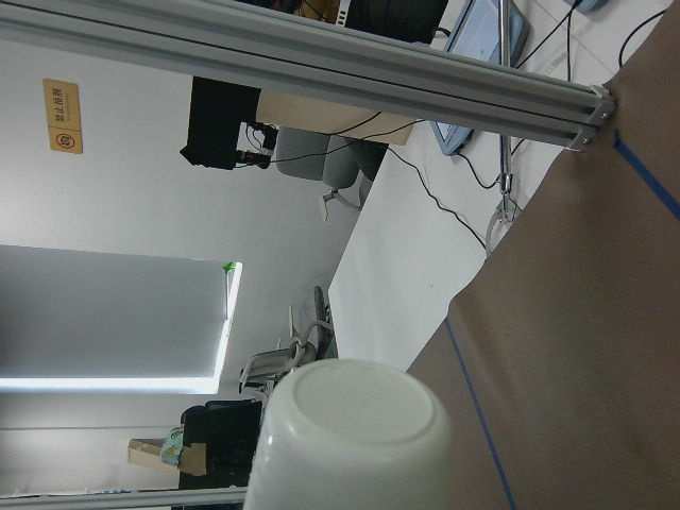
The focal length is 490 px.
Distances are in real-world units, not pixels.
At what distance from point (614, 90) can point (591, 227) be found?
0.487 feet

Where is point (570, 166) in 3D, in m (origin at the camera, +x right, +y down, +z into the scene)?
(0.271, -0.103, 0.583)

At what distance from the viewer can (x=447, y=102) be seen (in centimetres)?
48.7

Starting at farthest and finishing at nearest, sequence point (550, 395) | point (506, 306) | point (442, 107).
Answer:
point (506, 306) → point (550, 395) → point (442, 107)

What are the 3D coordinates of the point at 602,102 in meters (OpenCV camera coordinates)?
(0.275, -0.159, 0.516)

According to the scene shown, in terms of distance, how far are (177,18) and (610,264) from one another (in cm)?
48.0

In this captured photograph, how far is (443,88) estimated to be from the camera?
476 mm

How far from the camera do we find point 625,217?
1.667 ft

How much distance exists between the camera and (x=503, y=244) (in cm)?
69.6

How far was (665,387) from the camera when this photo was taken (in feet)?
1.483

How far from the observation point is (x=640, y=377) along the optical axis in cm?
47.7

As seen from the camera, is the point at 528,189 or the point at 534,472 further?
the point at 528,189

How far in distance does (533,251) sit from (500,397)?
0.683 ft

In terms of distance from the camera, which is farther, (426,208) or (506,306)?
(426,208)

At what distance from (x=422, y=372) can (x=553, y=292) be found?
36.0 centimetres

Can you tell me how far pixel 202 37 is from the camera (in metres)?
0.406

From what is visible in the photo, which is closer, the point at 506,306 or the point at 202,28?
the point at 202,28

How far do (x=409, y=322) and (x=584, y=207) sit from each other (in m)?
0.679

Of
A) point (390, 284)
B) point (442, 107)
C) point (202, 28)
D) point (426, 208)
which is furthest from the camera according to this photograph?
point (390, 284)

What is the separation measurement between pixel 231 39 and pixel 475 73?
0.228 metres

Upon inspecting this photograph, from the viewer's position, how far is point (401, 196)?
1.299 m

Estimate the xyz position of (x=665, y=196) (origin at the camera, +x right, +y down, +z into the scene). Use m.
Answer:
(0.309, -0.055, 0.467)

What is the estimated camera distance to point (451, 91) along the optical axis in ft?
1.571
